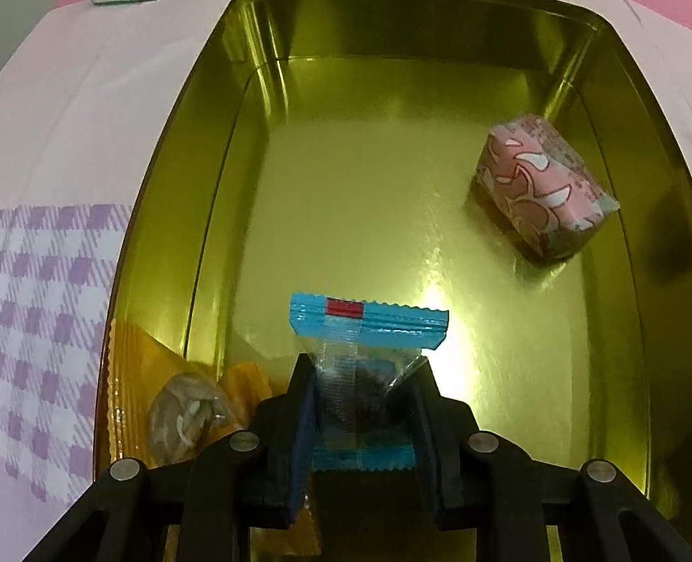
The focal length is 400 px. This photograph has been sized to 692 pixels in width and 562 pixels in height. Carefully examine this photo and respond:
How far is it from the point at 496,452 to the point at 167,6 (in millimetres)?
325

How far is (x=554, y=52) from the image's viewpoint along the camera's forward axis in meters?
0.155

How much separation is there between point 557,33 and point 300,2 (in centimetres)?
12.2

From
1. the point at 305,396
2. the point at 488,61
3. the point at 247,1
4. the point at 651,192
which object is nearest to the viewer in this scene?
the point at 305,396

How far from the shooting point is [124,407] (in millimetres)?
87

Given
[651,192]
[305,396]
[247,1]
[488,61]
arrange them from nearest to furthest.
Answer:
1. [305,396]
2. [651,192]
3. [247,1]
4. [488,61]

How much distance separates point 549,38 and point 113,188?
222 millimetres

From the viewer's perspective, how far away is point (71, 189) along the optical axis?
0.165 m

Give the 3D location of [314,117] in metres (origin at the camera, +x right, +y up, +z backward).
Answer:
(-0.015, 0.073, -0.167)

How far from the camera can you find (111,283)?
14.6 centimetres

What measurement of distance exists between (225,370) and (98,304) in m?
0.065

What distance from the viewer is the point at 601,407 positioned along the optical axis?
0.392 ft

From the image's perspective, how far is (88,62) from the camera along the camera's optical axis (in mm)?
207

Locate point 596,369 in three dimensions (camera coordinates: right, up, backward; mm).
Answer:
(92, -34, -124)

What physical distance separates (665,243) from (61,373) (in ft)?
0.795

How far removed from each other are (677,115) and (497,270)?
0.572 ft

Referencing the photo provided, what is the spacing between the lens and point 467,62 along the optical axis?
0.174m

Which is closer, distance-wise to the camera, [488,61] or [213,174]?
[213,174]

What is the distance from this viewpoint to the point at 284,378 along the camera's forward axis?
0.132 meters

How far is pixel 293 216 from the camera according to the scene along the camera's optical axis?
5.95 inches

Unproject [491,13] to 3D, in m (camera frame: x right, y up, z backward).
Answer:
(0.065, 0.121, -0.142)

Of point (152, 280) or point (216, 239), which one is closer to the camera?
point (152, 280)

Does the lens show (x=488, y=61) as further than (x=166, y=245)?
Yes
